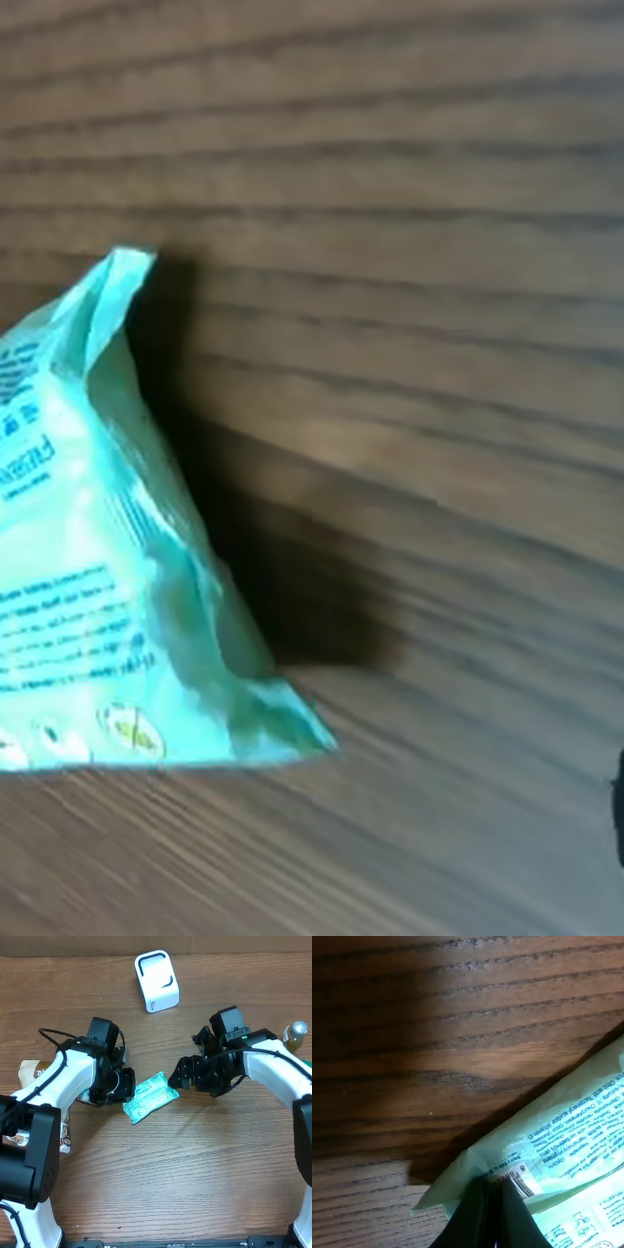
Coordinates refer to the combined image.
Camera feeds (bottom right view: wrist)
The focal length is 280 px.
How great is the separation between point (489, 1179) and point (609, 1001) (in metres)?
0.072

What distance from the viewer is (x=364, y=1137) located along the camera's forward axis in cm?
9.0

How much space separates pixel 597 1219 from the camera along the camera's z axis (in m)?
0.098

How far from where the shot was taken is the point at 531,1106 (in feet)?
0.301

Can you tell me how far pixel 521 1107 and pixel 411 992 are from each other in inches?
2.06

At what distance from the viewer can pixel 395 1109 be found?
0.291ft

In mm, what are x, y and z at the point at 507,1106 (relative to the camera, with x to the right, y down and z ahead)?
(14, 5, 98)

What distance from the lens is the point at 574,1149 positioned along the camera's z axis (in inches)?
3.46

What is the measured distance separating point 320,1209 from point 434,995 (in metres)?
0.078

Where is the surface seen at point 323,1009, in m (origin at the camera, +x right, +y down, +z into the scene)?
(-0.036, -0.021, 0.074)

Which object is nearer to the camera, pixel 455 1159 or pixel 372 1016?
pixel 372 1016

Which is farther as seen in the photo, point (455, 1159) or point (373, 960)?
point (455, 1159)

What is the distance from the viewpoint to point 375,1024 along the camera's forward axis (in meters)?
0.078

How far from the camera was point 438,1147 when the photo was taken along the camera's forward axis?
0.322 feet

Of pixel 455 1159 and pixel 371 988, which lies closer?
pixel 371 988

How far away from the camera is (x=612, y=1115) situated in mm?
85

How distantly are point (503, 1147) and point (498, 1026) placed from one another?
0.123ft

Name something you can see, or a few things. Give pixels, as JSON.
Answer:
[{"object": "barcode", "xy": [519, 1184]}]
